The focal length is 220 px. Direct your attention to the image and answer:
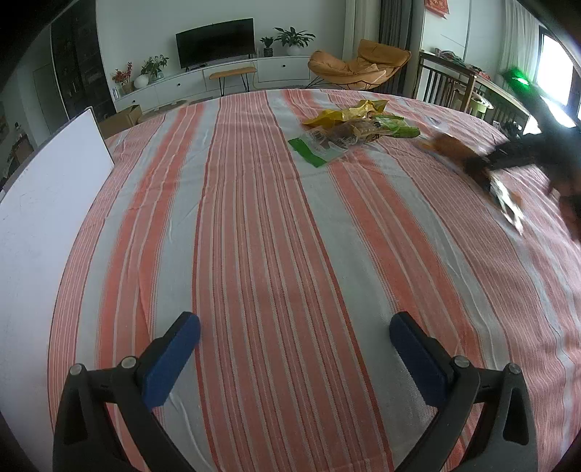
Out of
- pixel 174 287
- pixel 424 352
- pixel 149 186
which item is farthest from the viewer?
pixel 149 186

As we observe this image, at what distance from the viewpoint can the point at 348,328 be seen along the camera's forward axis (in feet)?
0.36

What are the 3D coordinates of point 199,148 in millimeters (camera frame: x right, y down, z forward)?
(-107, -116, 221)

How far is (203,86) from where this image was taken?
1.79 metres

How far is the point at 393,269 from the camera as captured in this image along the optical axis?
12.8 cm

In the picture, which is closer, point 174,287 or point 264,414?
point 264,414

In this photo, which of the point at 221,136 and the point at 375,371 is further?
the point at 221,136

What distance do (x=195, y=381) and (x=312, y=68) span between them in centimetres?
196.1

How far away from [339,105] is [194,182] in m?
0.27

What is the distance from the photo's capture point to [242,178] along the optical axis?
0.18 m

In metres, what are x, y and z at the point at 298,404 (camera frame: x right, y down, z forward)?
(0.002, 0.072, 0.087)

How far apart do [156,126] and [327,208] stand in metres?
0.35

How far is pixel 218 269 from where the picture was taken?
0.428 ft

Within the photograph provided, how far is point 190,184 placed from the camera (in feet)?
0.59

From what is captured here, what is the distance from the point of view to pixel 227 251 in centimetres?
13.8

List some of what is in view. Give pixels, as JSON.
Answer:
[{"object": "white board", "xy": [47, 189]}]

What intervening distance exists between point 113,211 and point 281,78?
2490 millimetres

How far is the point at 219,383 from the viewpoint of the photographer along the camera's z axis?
0.301 feet
